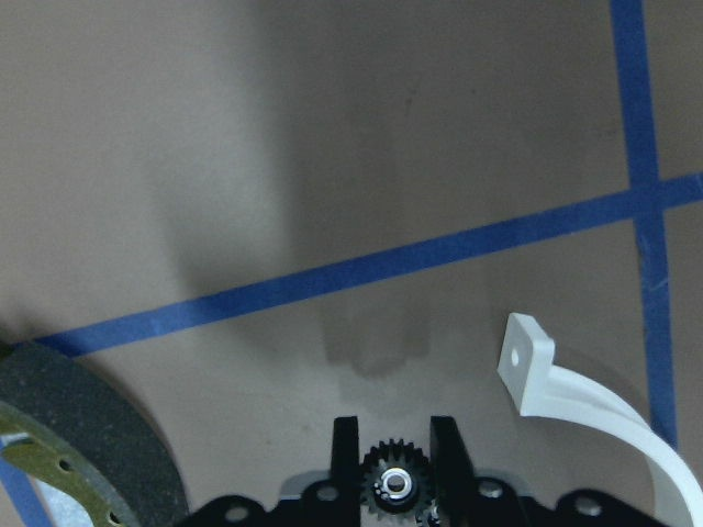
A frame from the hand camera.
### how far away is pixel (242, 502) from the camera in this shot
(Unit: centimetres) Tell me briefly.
Pixel (242, 502) is at a depth of 10.7 cm.

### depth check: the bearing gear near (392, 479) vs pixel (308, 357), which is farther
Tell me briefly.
As for the bearing gear near (392, 479) and pixel (308, 357), the farther away is pixel (308, 357).

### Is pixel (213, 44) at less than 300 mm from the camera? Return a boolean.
true

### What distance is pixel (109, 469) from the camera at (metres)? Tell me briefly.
The estimated depth of pixel (109, 469) from the camera is 0.156 m.

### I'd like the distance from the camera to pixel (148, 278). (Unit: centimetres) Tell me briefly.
The z-distance from the camera to pixel (148, 278) is 16.8 cm.

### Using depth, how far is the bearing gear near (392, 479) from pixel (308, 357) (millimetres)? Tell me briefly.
The segment joining the bearing gear near (392, 479) and pixel (308, 357) has a length of 52 mm.

